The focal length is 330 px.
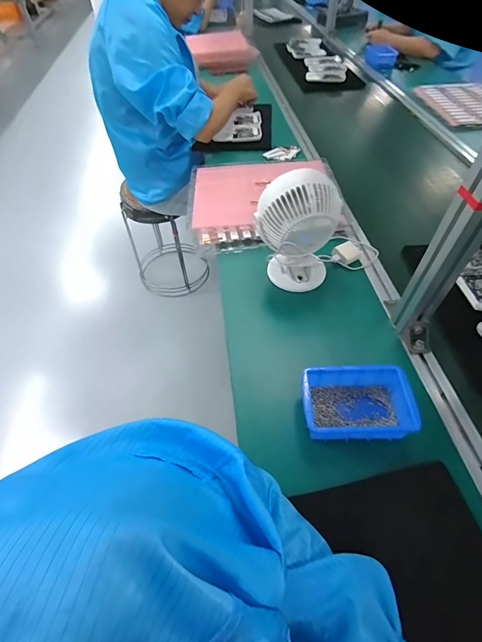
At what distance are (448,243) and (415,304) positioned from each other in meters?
0.115

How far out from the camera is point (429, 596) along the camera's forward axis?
1.177ft

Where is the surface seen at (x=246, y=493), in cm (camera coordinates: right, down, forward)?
(0.4, 14.2, 27.2)

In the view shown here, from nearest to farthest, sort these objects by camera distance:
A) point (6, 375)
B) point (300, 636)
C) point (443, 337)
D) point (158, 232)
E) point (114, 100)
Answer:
point (300, 636) < point (443, 337) < point (114, 100) < point (158, 232) < point (6, 375)

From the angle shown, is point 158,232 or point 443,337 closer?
point 443,337

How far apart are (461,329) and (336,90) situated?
1.249m

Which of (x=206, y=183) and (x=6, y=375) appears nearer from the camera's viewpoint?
(x=206, y=183)

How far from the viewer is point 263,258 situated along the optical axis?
2.329ft

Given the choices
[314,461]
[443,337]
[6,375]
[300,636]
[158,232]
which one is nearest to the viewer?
[300,636]

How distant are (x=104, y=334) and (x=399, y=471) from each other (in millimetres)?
2335

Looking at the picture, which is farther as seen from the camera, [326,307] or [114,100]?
[114,100]

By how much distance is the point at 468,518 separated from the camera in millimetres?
400

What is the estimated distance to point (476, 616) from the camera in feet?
1.152

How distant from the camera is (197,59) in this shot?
141.8 centimetres

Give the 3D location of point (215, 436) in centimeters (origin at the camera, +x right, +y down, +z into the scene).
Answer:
(-2.3, 10.3, 29.6)

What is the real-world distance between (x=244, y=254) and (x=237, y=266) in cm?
3.9

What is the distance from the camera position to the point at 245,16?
1720mm

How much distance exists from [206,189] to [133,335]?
1.732 m

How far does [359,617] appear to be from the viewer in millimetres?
296

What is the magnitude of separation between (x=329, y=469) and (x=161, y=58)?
1.004 meters

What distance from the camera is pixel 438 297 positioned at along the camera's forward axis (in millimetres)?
498

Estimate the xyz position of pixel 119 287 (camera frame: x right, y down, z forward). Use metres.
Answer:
(-0.869, -0.238, 2.362)

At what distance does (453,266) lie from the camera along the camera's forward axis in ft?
1.477
